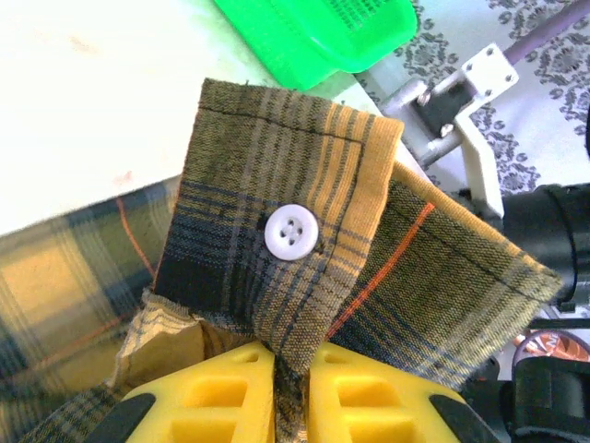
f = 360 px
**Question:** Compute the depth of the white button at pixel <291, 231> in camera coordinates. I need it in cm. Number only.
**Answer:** 7.5

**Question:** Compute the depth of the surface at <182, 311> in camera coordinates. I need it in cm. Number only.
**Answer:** 9.0

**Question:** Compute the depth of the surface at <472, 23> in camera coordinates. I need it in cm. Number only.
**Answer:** 48.1

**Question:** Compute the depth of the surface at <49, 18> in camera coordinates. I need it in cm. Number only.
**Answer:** 31.5

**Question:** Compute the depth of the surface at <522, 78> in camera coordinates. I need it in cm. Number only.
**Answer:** 47.9

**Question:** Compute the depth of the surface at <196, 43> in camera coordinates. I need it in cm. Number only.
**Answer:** 39.8

